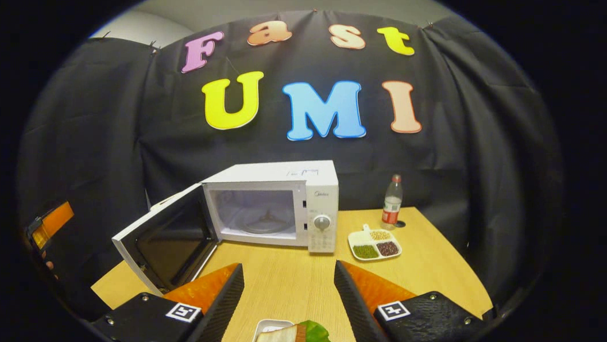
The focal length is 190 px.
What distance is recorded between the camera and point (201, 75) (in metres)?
0.753

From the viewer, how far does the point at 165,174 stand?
32.90 inches

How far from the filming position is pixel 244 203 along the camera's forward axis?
570 millimetres

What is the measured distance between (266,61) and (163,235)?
90.7cm

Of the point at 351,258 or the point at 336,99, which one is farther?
the point at 336,99

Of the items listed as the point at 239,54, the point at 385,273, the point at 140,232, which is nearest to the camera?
the point at 140,232

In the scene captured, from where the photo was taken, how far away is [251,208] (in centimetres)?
57.3

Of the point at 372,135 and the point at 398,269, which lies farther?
the point at 372,135

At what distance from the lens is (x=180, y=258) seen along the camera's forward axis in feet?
1.026

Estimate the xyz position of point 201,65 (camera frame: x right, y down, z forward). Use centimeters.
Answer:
(-53.8, -69.0, 74.4)

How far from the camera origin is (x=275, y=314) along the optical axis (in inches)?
10.18

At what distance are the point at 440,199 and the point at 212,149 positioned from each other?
1.199 metres

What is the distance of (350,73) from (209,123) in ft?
2.387

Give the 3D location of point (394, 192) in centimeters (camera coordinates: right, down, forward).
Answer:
(32.5, 8.0, 59.0)

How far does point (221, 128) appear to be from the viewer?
79.1 cm

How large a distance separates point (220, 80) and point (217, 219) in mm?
758

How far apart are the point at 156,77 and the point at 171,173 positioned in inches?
30.01

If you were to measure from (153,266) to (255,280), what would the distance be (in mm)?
250

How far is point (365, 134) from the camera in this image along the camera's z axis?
2.587 feet

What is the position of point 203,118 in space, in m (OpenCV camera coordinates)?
(-0.489, -0.314, 0.789)

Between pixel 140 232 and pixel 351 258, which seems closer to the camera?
pixel 140 232

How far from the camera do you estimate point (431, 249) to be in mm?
449

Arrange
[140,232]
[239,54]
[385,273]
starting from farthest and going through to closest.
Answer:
[239,54], [385,273], [140,232]
